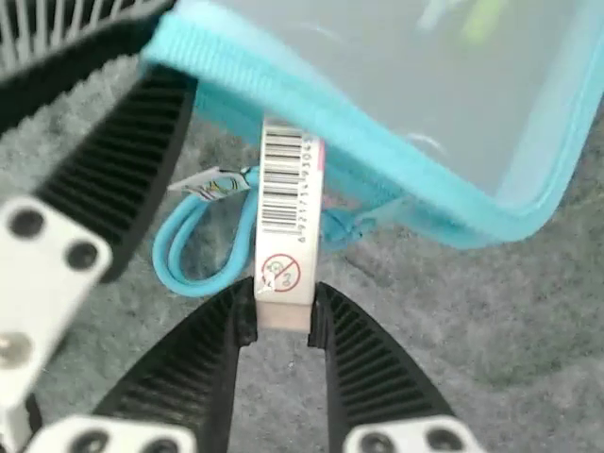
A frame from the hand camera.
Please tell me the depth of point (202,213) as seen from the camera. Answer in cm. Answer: ~22.2 centimeters
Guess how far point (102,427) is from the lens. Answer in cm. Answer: ~7.2 centimeters
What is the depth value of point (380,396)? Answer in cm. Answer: ~8.7 centimeters
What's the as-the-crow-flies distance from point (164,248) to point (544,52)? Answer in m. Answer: ~0.207 meters
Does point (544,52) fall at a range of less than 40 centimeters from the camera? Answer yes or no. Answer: yes
